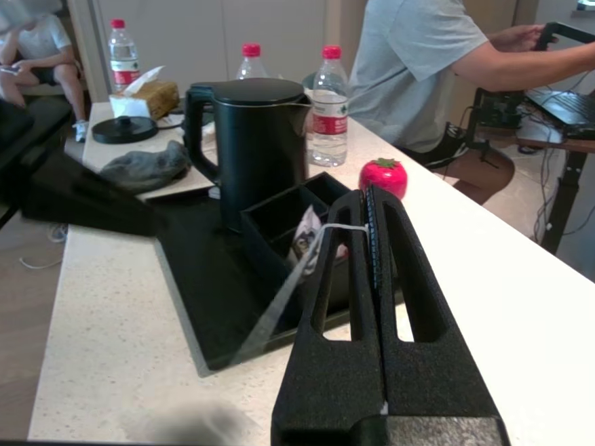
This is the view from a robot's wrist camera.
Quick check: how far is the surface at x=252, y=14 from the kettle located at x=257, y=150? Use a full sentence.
The direct distance between the surface at x=252, y=14 and the kettle located at x=257, y=150 works out to 185.8 cm.

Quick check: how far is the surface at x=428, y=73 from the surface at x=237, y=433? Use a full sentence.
The direct distance between the surface at x=428, y=73 and the surface at x=237, y=433 works out to 99.7 cm.

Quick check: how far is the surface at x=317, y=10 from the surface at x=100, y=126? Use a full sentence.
The direct distance between the surface at x=317, y=10 and the surface at x=100, y=126 works out to 160.3 cm.

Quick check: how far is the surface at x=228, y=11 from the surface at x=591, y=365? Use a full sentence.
The direct distance between the surface at x=228, y=11 and the surface at x=591, y=365 works out to 216.5 cm.

